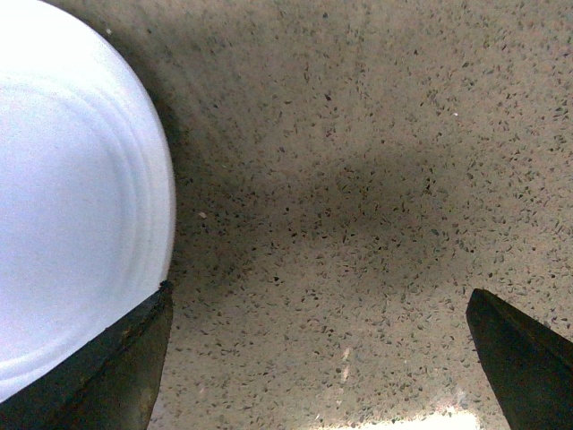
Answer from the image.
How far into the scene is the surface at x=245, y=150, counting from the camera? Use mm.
182
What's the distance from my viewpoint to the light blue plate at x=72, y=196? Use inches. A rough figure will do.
7
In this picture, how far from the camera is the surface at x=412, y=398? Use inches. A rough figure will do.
7
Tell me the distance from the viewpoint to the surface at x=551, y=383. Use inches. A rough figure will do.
3
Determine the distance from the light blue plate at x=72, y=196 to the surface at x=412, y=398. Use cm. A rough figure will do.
19
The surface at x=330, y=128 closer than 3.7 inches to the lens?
no
